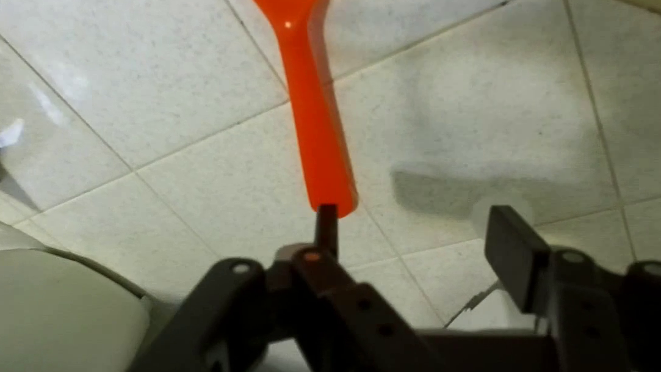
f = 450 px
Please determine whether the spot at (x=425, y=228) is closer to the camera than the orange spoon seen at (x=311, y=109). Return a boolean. False
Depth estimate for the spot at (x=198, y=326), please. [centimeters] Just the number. 9.4
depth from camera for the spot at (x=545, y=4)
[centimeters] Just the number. 15.3
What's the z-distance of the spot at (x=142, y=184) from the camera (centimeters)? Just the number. 25.3
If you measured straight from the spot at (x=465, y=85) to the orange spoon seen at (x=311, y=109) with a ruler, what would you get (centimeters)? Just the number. 6.3
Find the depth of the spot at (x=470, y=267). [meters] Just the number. 0.246
